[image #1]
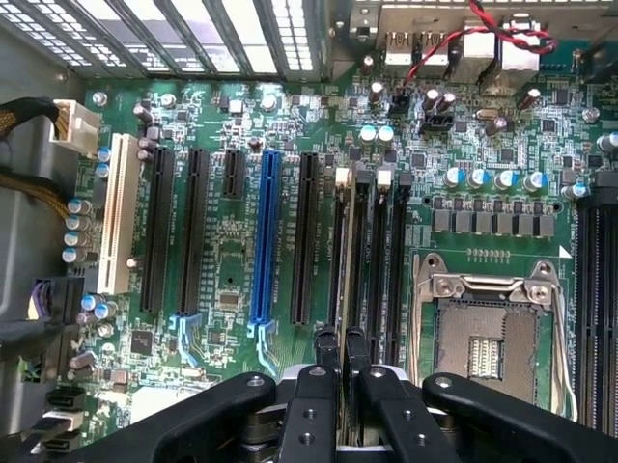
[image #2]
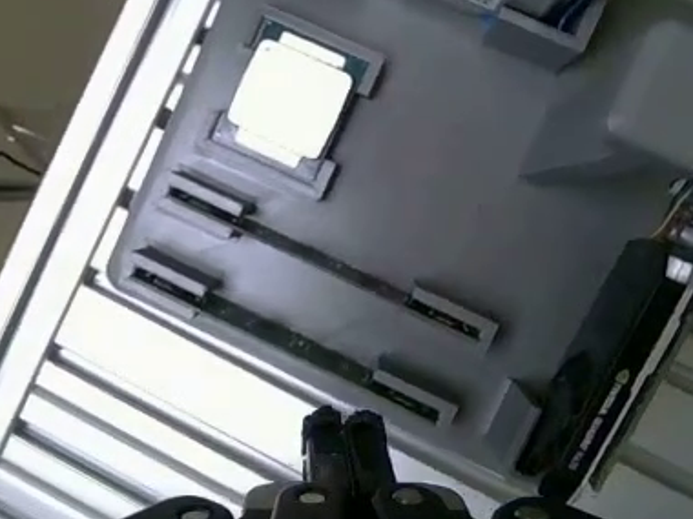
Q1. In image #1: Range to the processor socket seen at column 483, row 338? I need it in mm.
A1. Approximately 191 mm.

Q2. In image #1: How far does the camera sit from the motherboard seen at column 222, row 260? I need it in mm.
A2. The depth is 208 mm.

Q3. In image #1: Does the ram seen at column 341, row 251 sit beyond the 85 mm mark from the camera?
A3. yes

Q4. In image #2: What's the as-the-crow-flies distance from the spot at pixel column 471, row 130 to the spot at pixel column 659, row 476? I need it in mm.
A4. Roughly 167 mm.

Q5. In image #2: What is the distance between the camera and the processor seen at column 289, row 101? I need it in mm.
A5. Around 287 mm.

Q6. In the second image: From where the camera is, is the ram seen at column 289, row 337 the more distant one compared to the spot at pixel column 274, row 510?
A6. yes

